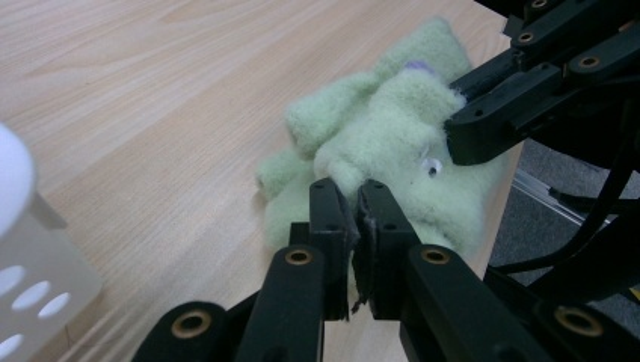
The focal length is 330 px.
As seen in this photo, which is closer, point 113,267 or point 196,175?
point 113,267

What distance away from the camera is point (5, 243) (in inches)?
2.79

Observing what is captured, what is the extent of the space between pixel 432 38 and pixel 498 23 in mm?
255

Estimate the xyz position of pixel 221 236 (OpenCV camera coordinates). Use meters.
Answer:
(-0.046, 0.025, 0.151)

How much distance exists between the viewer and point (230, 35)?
23.0cm

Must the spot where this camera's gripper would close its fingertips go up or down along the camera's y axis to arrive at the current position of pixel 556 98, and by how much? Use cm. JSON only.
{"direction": "up", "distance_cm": 3.2}

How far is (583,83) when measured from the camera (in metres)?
0.103

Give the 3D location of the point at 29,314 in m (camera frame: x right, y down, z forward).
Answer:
(-0.084, 0.039, 0.094)

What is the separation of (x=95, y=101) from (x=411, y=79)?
0.165 meters

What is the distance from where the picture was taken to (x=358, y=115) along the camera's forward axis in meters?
0.110

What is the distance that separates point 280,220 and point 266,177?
28 mm

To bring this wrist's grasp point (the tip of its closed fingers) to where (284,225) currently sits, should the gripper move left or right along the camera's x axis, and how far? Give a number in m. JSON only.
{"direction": "left", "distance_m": 0.023}

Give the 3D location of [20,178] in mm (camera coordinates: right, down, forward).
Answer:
(-57, 0, 62)

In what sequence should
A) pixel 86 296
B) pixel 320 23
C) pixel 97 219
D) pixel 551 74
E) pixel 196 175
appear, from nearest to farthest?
pixel 551 74 → pixel 86 296 → pixel 97 219 → pixel 196 175 → pixel 320 23

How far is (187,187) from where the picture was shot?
16.0 cm

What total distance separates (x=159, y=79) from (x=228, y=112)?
47mm

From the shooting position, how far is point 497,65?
0.110 metres

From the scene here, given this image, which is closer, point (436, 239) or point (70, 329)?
point (436, 239)

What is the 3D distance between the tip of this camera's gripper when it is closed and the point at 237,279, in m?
0.064

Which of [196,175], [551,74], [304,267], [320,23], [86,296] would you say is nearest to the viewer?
[304,267]

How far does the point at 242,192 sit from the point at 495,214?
148 millimetres

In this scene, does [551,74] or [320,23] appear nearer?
[551,74]

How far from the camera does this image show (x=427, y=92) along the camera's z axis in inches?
3.99

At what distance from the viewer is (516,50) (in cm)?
12.1

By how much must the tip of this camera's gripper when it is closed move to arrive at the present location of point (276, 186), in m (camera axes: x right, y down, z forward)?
(-0.028, -0.005, 0.026)

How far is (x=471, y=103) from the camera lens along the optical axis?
10.4 centimetres
